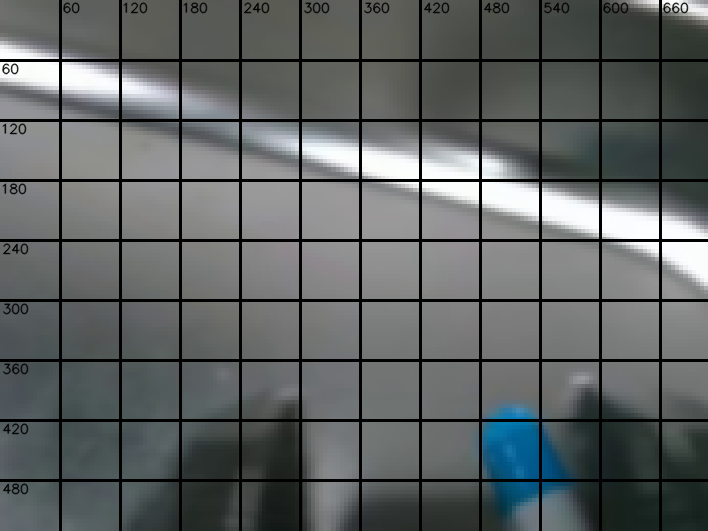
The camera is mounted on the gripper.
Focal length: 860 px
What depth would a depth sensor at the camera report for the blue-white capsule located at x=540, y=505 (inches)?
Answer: The blue-white capsule located at x=540, y=505 sits about 3.6 in away.
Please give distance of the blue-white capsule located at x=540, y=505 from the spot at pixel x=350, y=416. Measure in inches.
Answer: Estimated: 1.0 in.
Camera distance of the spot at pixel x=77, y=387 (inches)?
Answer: Its depth is about 4.2 in.
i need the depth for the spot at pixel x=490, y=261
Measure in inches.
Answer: Somewhere near 4.4 in.
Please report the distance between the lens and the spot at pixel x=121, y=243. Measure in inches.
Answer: Somewhere near 4.6 in.
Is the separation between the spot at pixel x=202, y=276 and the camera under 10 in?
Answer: Yes
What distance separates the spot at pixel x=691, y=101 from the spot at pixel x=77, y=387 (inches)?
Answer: My estimate is 3.3 in.
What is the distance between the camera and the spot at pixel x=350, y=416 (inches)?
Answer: Roughly 4.1 in from the viewpoint.
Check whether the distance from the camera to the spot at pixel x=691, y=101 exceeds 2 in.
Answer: Yes
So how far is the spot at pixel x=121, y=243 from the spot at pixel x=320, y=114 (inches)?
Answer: Straight line: 1.3 in.
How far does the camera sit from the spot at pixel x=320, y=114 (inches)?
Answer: Roughly 4.7 in.
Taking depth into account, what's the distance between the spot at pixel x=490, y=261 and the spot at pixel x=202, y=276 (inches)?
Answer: Just about 1.5 in.
